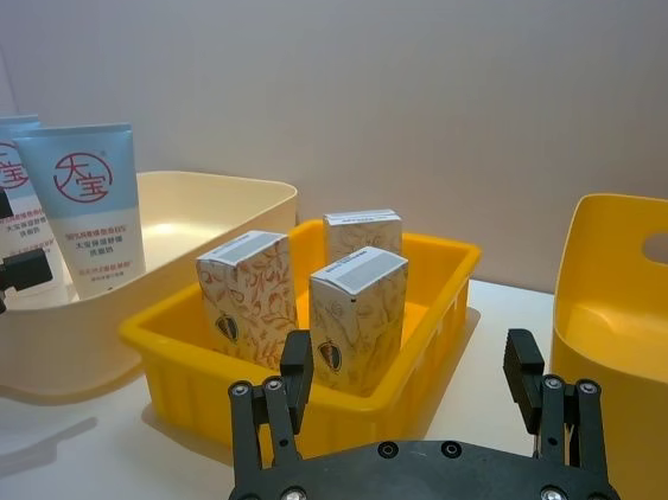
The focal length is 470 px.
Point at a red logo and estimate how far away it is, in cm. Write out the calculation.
Position in the image: (88, 180)
Opposite edges: (83, 153), (83, 202)
Size in the image = 202 − 153 = 49 px
Actual size ≈ 3.7 cm
Depth = focal length × actual size / size in the image = 470 × 3.7 / 49 = 35.5 cm
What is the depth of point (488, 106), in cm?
45.8
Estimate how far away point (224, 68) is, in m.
0.558
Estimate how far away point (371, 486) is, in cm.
10.9
